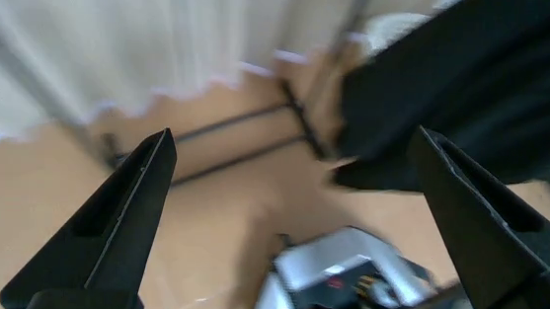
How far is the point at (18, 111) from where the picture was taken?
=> about 1.11 metres
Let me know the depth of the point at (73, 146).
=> about 1.20 metres
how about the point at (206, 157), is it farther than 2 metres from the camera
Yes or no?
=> no
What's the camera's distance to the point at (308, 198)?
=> about 1.24 metres
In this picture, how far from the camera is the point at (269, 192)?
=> about 1.23 metres
